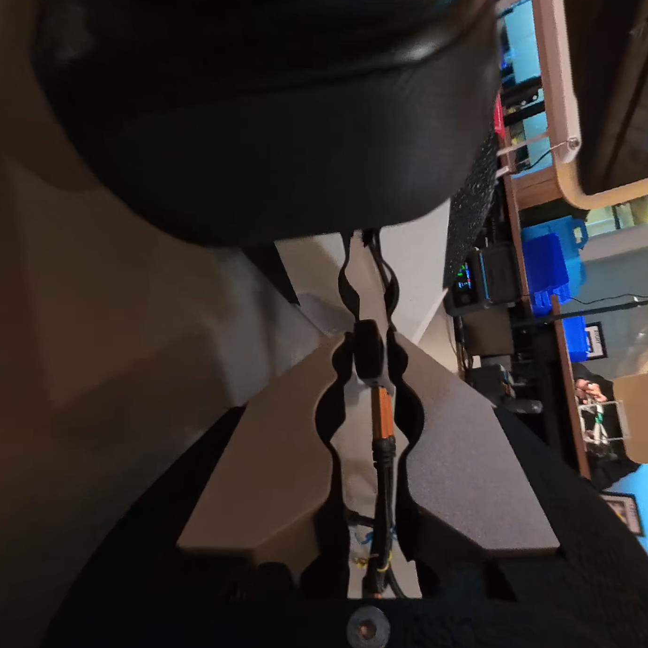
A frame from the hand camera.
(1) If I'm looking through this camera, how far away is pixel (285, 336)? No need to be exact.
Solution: Approximately 18 centimeters.
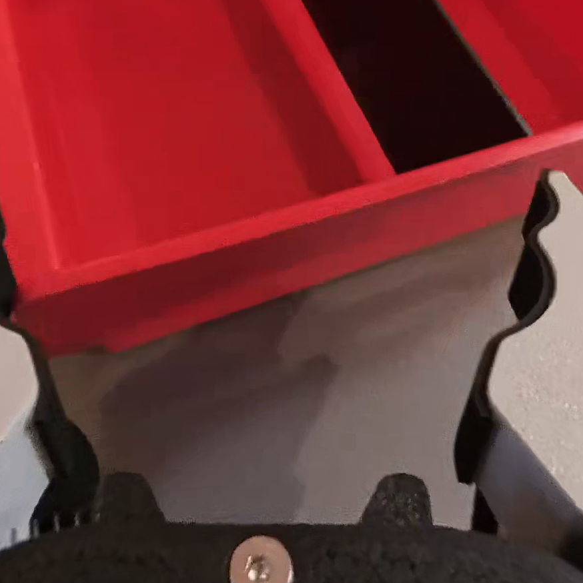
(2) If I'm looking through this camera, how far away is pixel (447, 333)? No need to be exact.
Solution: Approximately 22 centimeters.
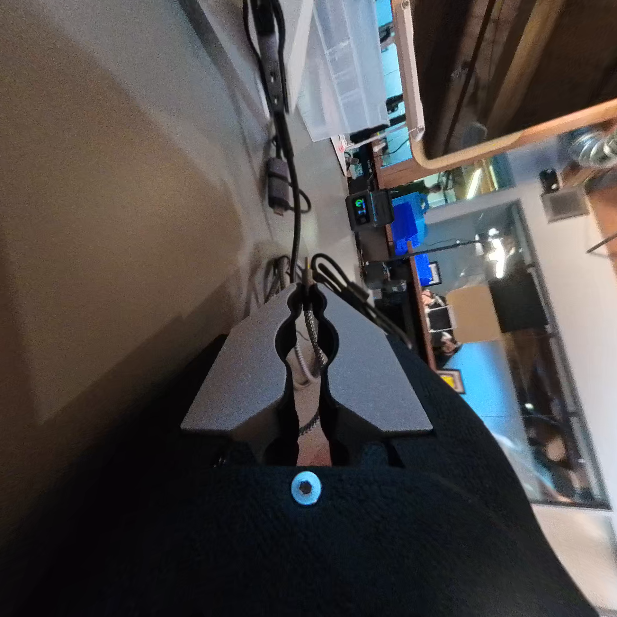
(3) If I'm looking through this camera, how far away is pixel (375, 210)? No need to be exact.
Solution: Approximately 57 centimeters.
